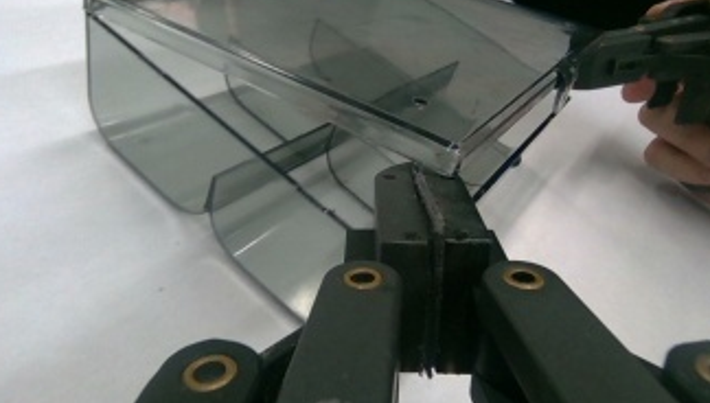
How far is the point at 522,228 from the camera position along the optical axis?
225mm

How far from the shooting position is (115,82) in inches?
5.83

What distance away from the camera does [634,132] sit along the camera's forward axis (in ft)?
1.245

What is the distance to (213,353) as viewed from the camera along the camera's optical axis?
61 millimetres

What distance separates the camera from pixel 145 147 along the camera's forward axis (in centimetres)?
15.4

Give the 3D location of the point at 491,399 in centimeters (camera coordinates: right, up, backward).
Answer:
(2.1, -3.1, -7.4)

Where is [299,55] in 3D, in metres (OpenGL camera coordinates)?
(-0.015, 0.040, -0.130)

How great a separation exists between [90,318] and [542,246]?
18.4 cm

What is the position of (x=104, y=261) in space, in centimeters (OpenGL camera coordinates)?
(-7.1, -1.7, -13.7)

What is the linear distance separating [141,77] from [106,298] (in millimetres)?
63

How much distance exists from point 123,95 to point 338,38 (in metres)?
0.070

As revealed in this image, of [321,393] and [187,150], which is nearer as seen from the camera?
[321,393]

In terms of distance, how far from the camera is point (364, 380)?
54 millimetres

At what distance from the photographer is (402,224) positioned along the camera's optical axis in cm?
8.3

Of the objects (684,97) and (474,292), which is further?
(684,97)

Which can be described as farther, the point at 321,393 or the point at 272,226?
the point at 272,226

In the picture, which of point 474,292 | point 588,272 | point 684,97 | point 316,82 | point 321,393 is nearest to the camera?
point 321,393

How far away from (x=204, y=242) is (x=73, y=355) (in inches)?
1.94

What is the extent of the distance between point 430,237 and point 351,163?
12.9cm

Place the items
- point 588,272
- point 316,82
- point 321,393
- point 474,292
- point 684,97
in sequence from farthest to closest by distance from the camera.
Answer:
1. point 684,97
2. point 588,272
3. point 316,82
4. point 474,292
5. point 321,393

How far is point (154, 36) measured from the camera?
5.51 inches

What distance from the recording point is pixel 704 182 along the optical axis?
0.286 metres
